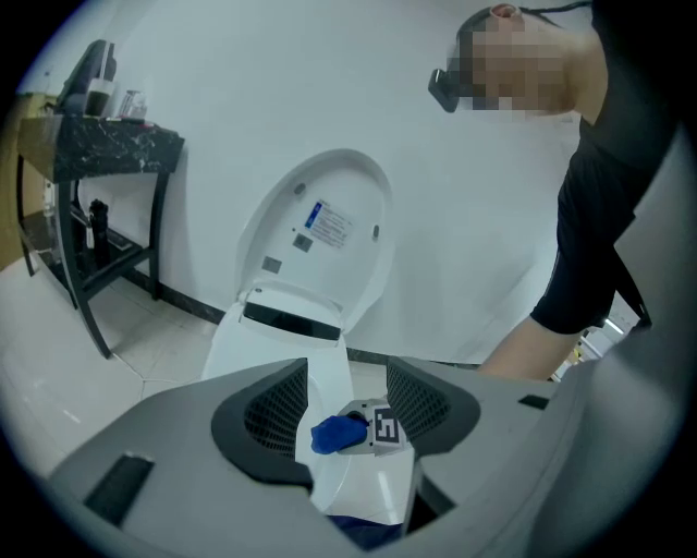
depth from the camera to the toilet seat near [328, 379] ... 430 mm
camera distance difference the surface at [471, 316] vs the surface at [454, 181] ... 307 mm
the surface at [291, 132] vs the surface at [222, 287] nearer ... the surface at [291, 132]
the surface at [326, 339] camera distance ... 483 mm
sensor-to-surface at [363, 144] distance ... 401 mm
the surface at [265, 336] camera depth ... 408 mm
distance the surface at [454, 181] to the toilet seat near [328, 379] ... 800 mm
